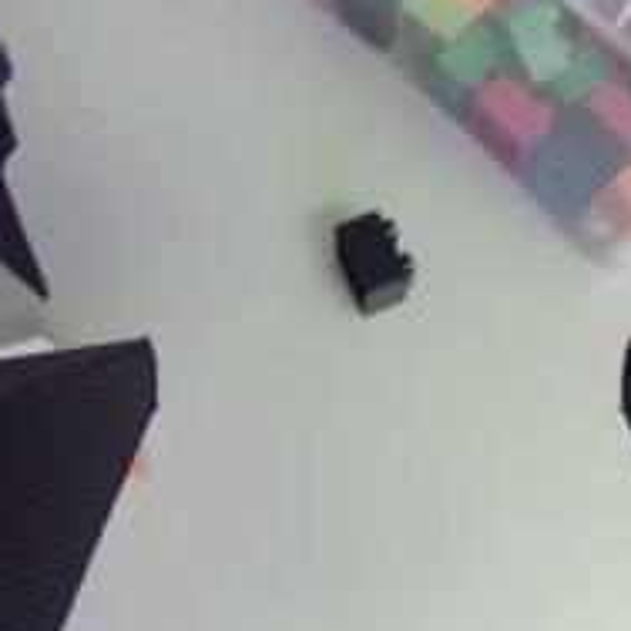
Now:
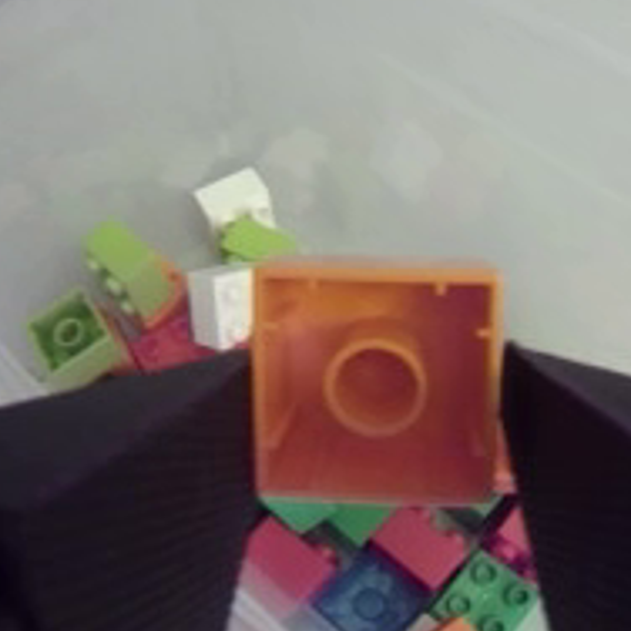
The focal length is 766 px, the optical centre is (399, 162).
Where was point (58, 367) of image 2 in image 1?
out of view
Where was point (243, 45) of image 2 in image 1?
out of view
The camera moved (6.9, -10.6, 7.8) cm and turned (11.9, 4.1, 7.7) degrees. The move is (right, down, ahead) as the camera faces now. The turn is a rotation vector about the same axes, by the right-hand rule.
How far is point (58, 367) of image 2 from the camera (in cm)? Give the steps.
Same point in image 1: out of view, so can't triangulate
Estimated depth ≈ 27.8 cm
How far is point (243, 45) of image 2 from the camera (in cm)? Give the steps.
Same point in image 1: out of view, so can't triangulate
Estimated depth ≈ 31.5 cm
